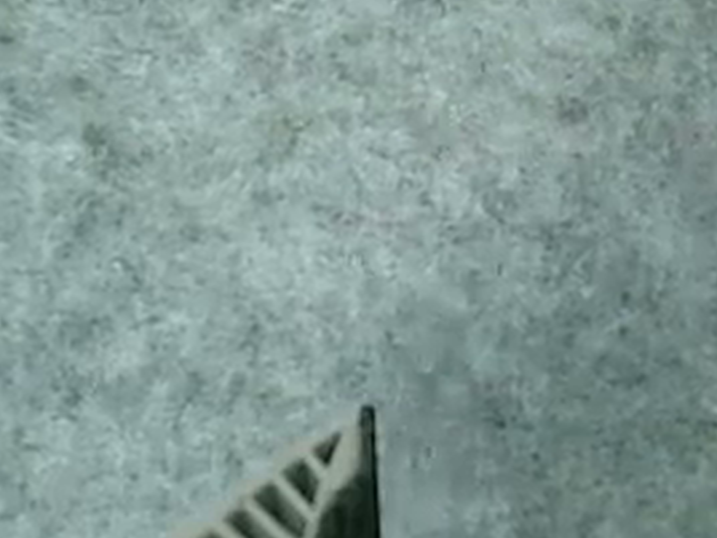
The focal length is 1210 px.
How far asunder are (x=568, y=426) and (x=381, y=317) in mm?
28

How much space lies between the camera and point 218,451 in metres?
0.15

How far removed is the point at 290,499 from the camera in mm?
113

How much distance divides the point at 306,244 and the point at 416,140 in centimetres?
2.0

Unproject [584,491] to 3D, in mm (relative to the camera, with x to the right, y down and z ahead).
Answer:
(29, 29, 155)

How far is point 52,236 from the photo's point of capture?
15.6 cm

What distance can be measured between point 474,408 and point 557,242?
0.081 ft

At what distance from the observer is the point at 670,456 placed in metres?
0.16

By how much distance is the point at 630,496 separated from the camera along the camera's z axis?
15.5 centimetres

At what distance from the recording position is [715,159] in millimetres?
162

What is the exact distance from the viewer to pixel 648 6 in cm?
16.5

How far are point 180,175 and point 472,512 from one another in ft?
0.19

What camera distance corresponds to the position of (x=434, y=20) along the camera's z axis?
16.3cm

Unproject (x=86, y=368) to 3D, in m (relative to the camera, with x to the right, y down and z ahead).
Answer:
(-0.033, 0.012, 0.154)

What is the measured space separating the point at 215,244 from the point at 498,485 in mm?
47

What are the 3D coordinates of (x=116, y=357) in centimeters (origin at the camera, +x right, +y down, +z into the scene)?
(-3.0, 1.1, 15.4)

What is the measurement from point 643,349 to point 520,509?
0.03 metres

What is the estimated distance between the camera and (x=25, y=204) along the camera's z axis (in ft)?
0.51
